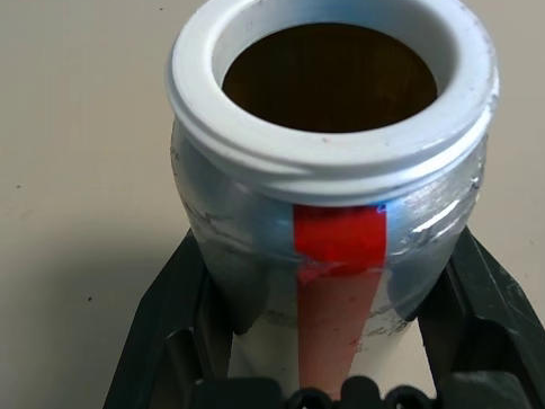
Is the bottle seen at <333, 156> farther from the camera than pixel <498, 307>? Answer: no
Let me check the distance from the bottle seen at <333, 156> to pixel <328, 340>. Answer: The 3D distance between the bottle seen at <333, 156> and pixel <328, 340> comes to 4.3 cm.
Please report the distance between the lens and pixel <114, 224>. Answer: Pixel <114, 224> is at a depth of 17.3 cm.
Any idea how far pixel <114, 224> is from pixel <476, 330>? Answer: Measured in 3D, the distance from pixel <114, 224> to pixel <476, 330> is 13.7 cm.
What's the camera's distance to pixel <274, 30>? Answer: Pixel <274, 30> lies at roughly 7.8 cm from the camera.
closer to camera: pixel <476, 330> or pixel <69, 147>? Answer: Comparing how far pixel <476, 330> and pixel <69, 147> are from the camera, the nearer is pixel <476, 330>.
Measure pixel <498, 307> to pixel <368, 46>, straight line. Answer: In the real scene, pixel <498, 307> and pixel <368, 46> are separated by 5.2 cm, point to point.
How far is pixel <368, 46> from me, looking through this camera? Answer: The camera is separated from pixel <368, 46> by 8.0 cm.
